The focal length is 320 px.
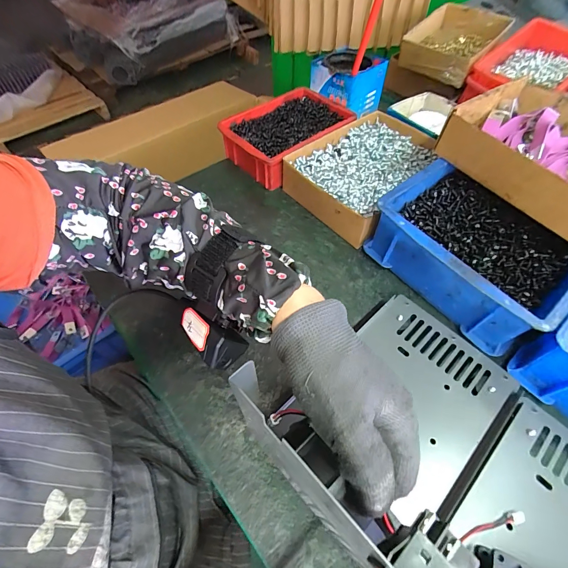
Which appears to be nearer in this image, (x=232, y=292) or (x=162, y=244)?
(x=232, y=292)

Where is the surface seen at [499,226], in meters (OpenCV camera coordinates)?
(0.270, -0.073, 0.403)

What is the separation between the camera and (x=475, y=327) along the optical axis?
1.148ft

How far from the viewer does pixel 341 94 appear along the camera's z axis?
0.54 metres

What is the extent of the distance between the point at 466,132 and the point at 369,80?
0.805ft

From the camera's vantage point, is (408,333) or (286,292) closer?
(286,292)

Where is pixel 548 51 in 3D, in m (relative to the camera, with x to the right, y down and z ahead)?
(0.495, -0.436, 0.601)

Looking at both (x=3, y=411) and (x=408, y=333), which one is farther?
(x=408, y=333)

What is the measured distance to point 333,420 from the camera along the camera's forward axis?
16.2 cm

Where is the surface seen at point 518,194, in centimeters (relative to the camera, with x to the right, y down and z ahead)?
(26.4, -10.0, 36.1)

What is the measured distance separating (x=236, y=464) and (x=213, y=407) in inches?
2.20

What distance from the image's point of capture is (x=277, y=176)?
48.1 centimetres

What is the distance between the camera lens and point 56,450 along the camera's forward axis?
0.21 m

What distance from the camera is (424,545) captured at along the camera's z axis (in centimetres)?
11.8

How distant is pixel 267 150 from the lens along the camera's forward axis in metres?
0.48

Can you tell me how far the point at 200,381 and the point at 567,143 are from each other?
0.55 metres

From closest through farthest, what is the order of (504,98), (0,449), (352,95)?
(0,449), (504,98), (352,95)

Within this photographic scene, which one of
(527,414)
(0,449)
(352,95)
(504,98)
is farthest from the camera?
(352,95)

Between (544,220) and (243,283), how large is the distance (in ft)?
1.16

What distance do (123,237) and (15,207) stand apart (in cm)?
6.7

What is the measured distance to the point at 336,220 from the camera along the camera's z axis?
0.43 meters

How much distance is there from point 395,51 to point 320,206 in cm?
53.8

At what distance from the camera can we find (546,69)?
0.57 metres
